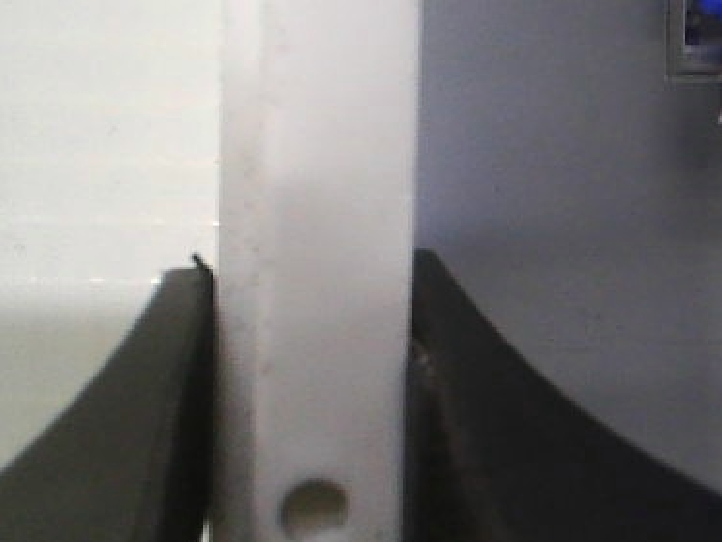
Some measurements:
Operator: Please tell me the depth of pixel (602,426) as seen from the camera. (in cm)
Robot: 8.1 centimetres
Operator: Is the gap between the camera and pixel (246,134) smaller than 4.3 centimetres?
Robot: Nope
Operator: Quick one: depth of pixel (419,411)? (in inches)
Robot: 3.6 inches
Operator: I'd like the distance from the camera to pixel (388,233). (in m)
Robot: 0.097 metres
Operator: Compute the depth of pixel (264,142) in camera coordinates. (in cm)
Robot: 9.4 centimetres
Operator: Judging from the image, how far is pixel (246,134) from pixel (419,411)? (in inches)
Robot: 1.3 inches
